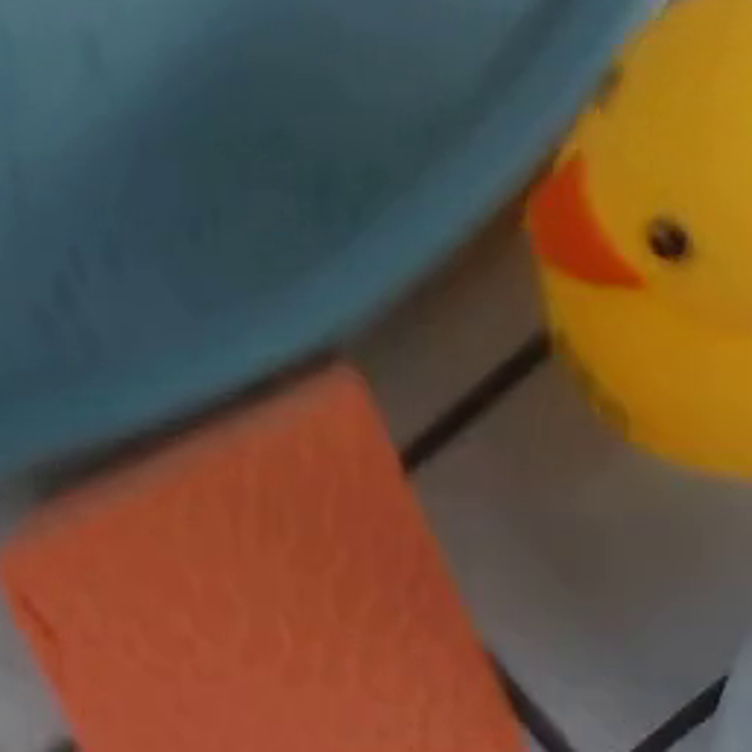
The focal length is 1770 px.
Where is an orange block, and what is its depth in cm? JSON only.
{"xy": [264, 621], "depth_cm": 16.5}
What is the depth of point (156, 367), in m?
0.17
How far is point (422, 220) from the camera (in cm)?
16.7
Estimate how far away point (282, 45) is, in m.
0.18
